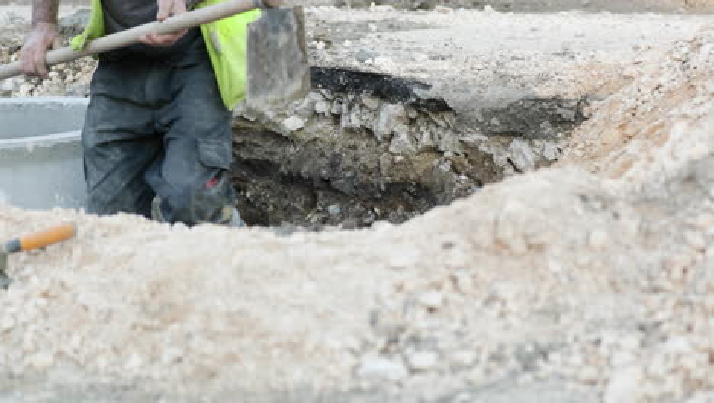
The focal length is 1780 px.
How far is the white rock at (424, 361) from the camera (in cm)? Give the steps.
Edge pixels: (407, 359), (438, 359)
Physical span ≈ 6.3 cm
Span in the image = 438 - 407 = 31 px
Depth = focal length * physical span / span in the image = 1780 * 6.3 / 31 = 361.7 cm
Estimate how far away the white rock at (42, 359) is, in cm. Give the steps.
Edge pixels: (26, 359), (54, 359)
Physical span ≈ 6.3 cm
Span in the image = 54 - 26 = 28 px
Depth = focal length * physical span / span in the image = 1780 * 6.3 / 28 = 400.5 cm
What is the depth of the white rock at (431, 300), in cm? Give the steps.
Edge pixels: (418, 300), (443, 300)
Physical span ≈ 5.4 cm
Span in the image = 443 - 418 = 25 px
Depth = focal length * physical span / span in the image = 1780 * 5.4 / 25 = 384.5 cm
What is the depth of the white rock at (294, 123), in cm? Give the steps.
Edge pixels: (281, 123), (304, 123)
Physical span ≈ 11.9 cm
Span in the image = 304 - 281 = 23 px
Depth = focal length * physical span / span in the image = 1780 * 11.9 / 23 = 921.0 cm
